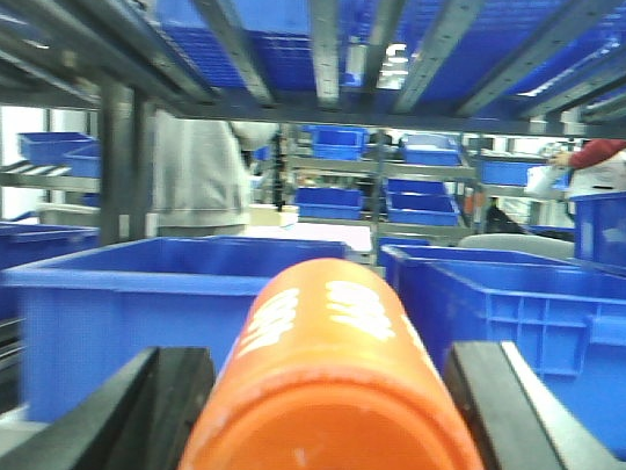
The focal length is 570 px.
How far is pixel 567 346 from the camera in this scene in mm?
586

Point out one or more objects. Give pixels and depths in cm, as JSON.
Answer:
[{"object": "orange cylinder", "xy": [327, 454], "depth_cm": 8.4}]

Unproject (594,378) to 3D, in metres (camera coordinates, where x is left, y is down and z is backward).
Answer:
(-0.289, 0.148, -0.594)

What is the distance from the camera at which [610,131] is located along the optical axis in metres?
1.15

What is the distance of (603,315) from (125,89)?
852 mm

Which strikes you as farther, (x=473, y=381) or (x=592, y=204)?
(x=592, y=204)

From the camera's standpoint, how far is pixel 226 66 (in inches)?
39.21

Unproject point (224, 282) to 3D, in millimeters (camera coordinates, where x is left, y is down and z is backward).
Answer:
(83, 45, -538)

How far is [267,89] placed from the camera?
1.03 metres

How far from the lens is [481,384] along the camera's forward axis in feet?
0.32

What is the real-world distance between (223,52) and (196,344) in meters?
0.54

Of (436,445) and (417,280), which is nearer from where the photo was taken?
(436,445)

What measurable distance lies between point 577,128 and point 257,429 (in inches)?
47.83

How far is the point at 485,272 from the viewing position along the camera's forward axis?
95.2cm

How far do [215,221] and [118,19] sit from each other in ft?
3.29

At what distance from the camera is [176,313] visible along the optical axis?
0.57 m

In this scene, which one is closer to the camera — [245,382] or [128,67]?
[245,382]

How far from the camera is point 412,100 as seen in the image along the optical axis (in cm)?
103.9
